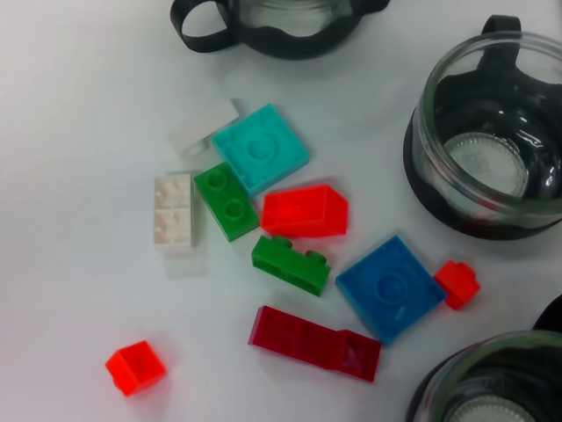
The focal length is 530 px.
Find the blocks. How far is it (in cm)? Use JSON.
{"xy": [299, 263], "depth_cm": 21.2}
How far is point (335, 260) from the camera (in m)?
0.224
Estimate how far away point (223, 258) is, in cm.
22.4
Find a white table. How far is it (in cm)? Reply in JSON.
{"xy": [70, 105], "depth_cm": 25.2}
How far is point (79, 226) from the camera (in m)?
0.230
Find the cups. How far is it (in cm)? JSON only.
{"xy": [487, 141], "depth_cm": 24.2}
